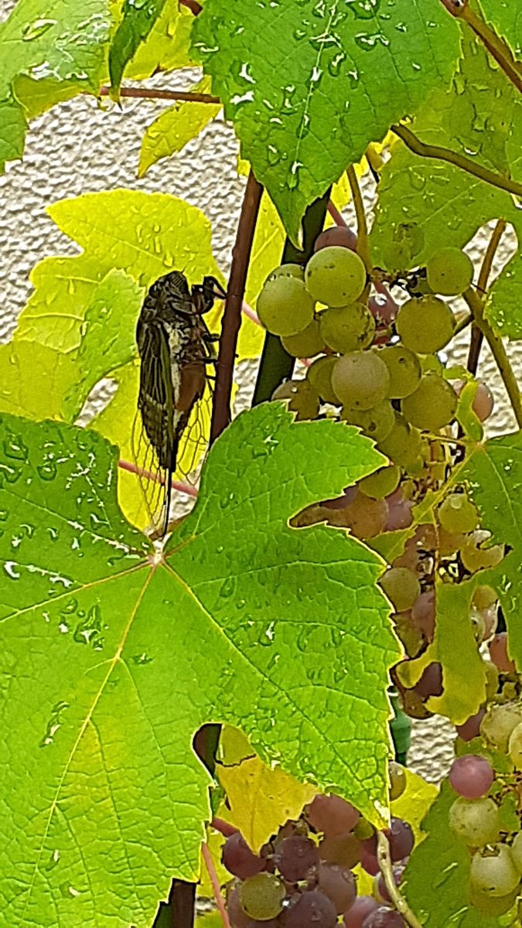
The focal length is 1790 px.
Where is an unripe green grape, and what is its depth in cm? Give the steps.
Location: (285, 305)
Edge pixels: (278, 277), (291, 334)
Span in pixels = sqrt((291 - 278)^2 + (334 - 277)^2) = 58 px
True span ≈ 1.5 cm
Depth = focal length * true span / span in pixels = 1790 * 1.5 / 58 = 46.3 cm
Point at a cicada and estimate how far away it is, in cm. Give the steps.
Location: (172, 384)
Edge pixels: (157, 533), (183, 274)
Span in pixels = sqrt((183 - 157)^2 + (533 - 274)^2) = 260 px
True span ≈ 6.4 cm
Depth = focal length * true span / span in pixels = 1790 * 6.4 / 260 = 44.1 cm
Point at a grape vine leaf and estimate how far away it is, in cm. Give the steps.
Location: (257, 789)
Edge pixels: (221, 733), (280, 825)
Span in pixels = sqrt((280 - 221)^2 + (825 - 733)^2) = 109 px
True span ≈ 3.1 cm
Depth = focal length * true span / span in pixels = 1790 * 3.1 / 109 = 50.9 cm
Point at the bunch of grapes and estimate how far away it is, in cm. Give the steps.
Location: (398, 421)
Edge pixels: (336, 231), (428, 714)
Span in pixels = sqrt((428 - 336)^2 + (714 - 231)^2) = 492 px
True span ≈ 12.5 cm
Depth = focal length * true span / span in pixels = 1790 * 12.5 / 492 = 45.5 cm
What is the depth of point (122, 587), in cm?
42.5
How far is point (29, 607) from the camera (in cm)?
41.7
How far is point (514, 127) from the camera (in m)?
0.445
